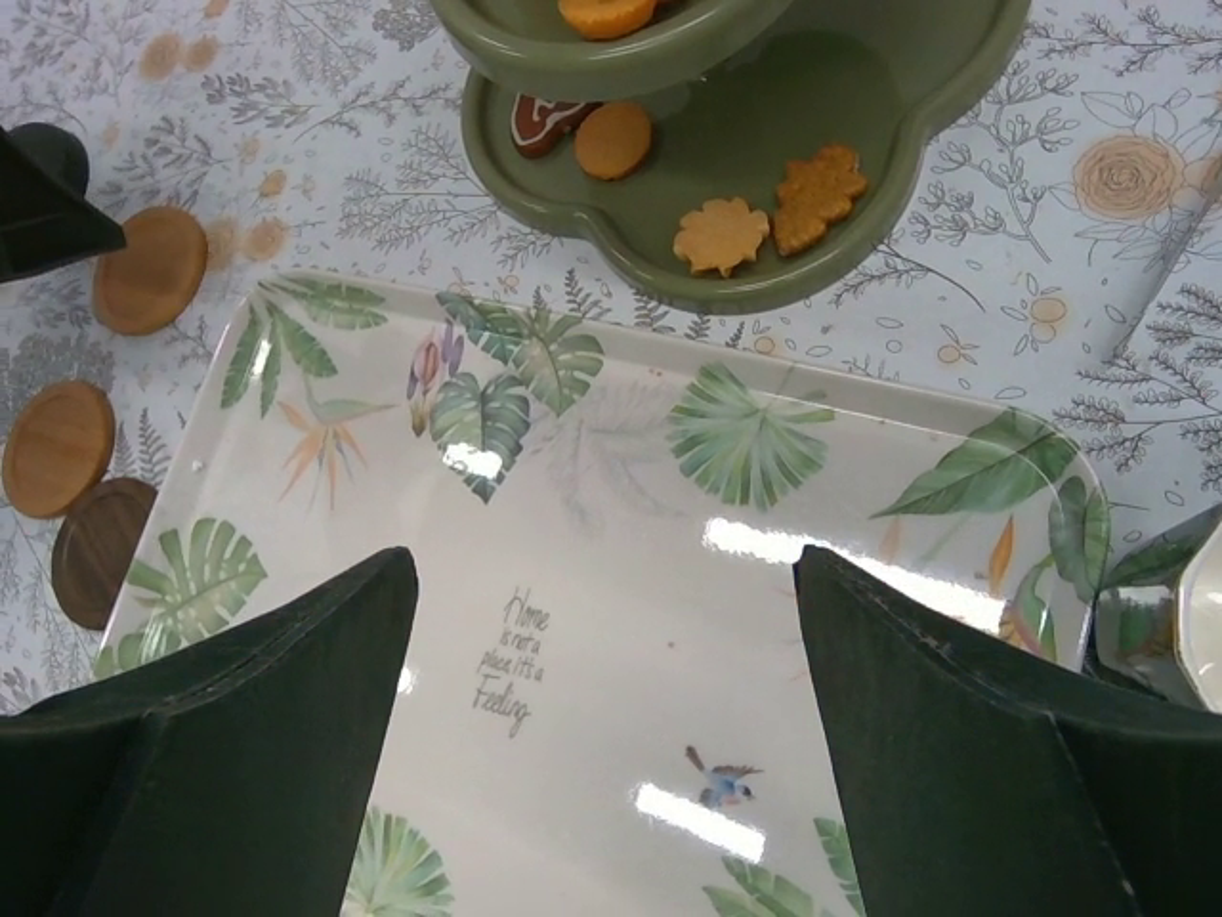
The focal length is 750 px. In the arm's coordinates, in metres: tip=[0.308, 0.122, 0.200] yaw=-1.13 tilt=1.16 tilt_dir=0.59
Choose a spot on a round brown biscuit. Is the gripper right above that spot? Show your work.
Round brown biscuit: at (613, 142)
Going straight down, the gripper lands at: (747, 619)
Gap right in the picture ≈ -0.055 m
Gap up in the picture ≈ 0.239 m
Picture right, in the arm's axes = (cos(yaw), sin(yaw)) = (cos(-1.13), sin(-1.13)) = (0.427, -0.904)
Picture up, in the arm's axes = (-sin(yaw), cos(yaw)) = (0.904, 0.427)
Move = gap right · picture right + gap up · picture up = -0.055 · (0.427, -0.904) + 0.239 · (0.904, 0.427) = (0.193, 0.152) m
Target = tip + move = (0.308, 0.122) + (0.193, 0.152) = (0.501, 0.274) m
Length of the move = √(0.193² + 0.152²) = 0.246 m
Lined up (within 0.02 m)? 0.246 ≥ 0.02, so no
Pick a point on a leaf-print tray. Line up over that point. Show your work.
Leaf-print tray: at (604, 495)
Going straight down, the gripper lands at: (747, 619)
Gap right in the picture ≈ -0.063 m
Gap up in the picture ≈ 0.057 m
Picture right, in the arm's axes = (cos(yaw), sin(yaw)) = (cos(-1.13), sin(-1.13)) = (0.427, -0.904)
Picture up, in the arm's axes = (-sin(yaw), cos(yaw)) = (0.904, 0.427)
Move = gap right · picture right + gap up · picture up = -0.063 · (0.427, -0.904) + 0.057 · (0.904, 0.427) = (0.025, 0.081) m
Target = tip + move = (0.308, 0.122) + (0.025, 0.081) = (0.333, 0.203) m
Length of the move = √(0.025² + 0.081²) = 0.085 m
Already lined up (within 0.02 m)? 0.085 ≥ 0.02, so no
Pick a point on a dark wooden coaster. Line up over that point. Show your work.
Dark wooden coaster: at (100, 533)
Going straight down, the gripper lands at: (747, 619)
Gap right in the picture ≈ -0.379 m
Gap up in the picture ≈ 0.055 m
Picture right, in the arm's axes = (cos(yaw), sin(yaw)) = (cos(-1.13), sin(-1.13)) = (0.427, -0.904)
Picture up, in the arm's axes = (-sin(yaw), cos(yaw)) = (0.904, 0.427)
Move = gap right · picture right + gap up · picture up = -0.379 · (0.427, -0.904) + 0.055 · (0.904, 0.427) = (-0.112, 0.366) m
Target = tip + move = (0.308, 0.122) + (-0.112, 0.366) = (0.196, 0.488) m
Length of the move = √((-0.112)² + 0.366²) = 0.383 m
Already lined up (within 0.02 m)? 0.383 ≥ 0.02, so no
